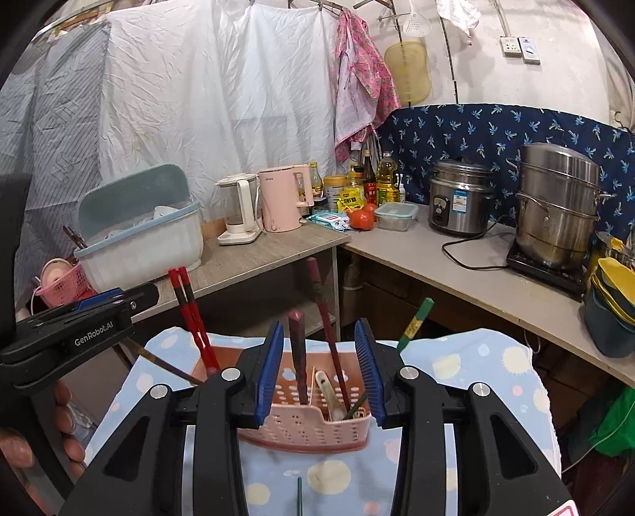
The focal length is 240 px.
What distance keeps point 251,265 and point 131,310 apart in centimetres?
53.4

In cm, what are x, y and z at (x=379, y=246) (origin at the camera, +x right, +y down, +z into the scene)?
(19.3, -6.6, 77.5)

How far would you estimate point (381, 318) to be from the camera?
3.198 ft

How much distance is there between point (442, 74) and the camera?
2.697ft

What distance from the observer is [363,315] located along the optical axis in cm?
107.1

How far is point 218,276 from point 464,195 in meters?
0.804

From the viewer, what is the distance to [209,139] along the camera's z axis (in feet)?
2.484

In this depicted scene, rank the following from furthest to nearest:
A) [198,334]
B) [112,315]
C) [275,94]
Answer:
[275,94]
[198,334]
[112,315]

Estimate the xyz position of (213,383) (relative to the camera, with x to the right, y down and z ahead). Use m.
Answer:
(-0.035, 0.038, 0.069)

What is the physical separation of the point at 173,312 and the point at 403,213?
814mm

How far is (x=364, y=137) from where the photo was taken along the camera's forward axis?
1138mm

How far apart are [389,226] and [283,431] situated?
0.792m

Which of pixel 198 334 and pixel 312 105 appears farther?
pixel 312 105

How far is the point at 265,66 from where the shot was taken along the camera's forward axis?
781 millimetres

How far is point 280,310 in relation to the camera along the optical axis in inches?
40.84

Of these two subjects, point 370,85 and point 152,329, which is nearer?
point 152,329

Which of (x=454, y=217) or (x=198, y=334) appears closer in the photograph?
(x=198, y=334)

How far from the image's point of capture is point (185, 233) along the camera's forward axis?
591mm

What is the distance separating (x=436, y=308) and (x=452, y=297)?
0.088 m

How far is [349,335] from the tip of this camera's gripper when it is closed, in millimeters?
1076

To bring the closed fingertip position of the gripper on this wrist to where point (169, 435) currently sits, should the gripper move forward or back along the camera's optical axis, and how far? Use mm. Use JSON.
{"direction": "back", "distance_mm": 79}

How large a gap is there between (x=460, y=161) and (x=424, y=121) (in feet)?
1.303

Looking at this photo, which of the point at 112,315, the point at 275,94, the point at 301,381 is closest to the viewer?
the point at 112,315

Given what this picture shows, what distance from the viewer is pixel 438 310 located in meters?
0.681

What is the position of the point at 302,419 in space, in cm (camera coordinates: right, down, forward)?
(-1.6, 14.6, 20.3)

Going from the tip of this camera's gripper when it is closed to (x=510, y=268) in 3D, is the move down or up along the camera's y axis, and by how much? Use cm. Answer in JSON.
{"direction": "up", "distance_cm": 3.1}

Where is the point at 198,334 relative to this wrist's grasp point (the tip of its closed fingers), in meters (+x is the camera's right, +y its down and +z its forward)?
(-0.135, 0.038, 0.113)
